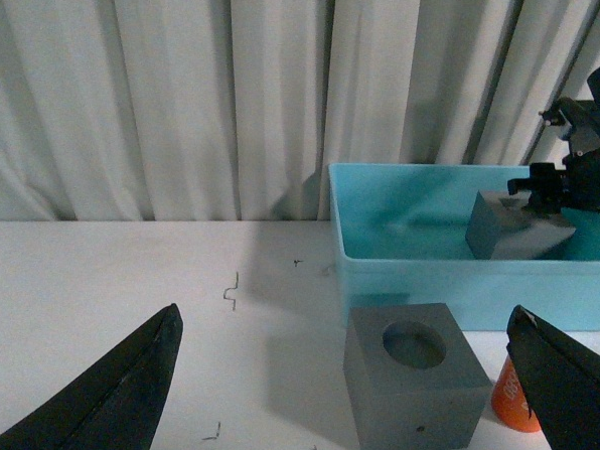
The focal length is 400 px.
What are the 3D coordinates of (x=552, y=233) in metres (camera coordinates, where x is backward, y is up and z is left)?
(-0.465, -0.009, -0.294)

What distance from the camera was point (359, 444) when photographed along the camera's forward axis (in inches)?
12.87

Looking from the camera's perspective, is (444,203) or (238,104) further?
(444,203)

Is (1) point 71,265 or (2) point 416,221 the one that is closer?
(1) point 71,265

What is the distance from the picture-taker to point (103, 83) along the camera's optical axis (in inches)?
19.68

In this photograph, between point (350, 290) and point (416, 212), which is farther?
point (416, 212)

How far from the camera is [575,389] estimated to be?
0.08 metres

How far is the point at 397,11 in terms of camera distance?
1.521 ft

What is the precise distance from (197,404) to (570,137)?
17.62 inches

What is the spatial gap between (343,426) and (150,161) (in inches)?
16.44

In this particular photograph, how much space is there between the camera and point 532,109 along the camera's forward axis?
1.766ft

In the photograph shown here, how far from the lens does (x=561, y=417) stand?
0.269ft

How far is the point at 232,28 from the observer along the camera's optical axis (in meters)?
0.47

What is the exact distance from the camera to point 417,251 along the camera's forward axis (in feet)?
1.84

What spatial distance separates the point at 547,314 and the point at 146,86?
53.2 centimetres

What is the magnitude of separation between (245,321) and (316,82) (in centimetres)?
30.8

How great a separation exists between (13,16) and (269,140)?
319 millimetres

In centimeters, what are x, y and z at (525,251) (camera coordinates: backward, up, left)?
(-48.2, -3.2, -27.1)

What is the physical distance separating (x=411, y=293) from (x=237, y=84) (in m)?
0.33

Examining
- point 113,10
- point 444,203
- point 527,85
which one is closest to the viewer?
point 113,10

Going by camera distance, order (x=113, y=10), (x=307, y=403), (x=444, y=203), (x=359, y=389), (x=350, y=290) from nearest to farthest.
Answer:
1. (x=359, y=389)
2. (x=307, y=403)
3. (x=350, y=290)
4. (x=113, y=10)
5. (x=444, y=203)

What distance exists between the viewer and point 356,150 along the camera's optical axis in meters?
0.56

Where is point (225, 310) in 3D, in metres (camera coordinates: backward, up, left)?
(-0.465, -0.099, 0.087)
